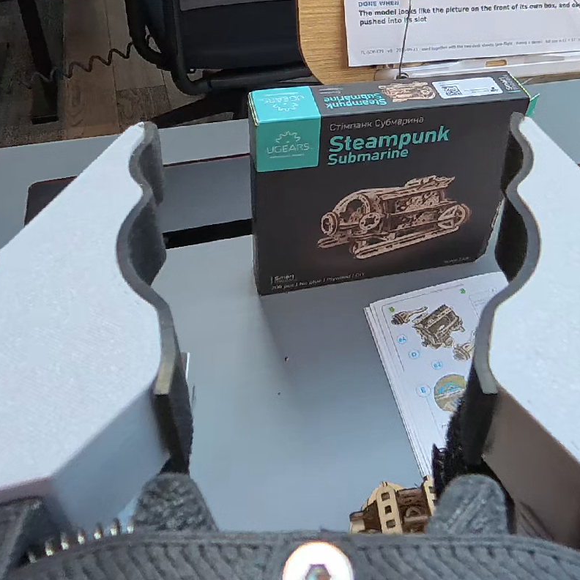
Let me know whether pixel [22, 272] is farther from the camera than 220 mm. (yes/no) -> No
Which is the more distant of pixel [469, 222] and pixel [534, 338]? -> Pixel [469, 222]
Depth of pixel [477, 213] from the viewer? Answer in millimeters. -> 457 mm
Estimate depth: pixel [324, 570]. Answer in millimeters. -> 59 mm
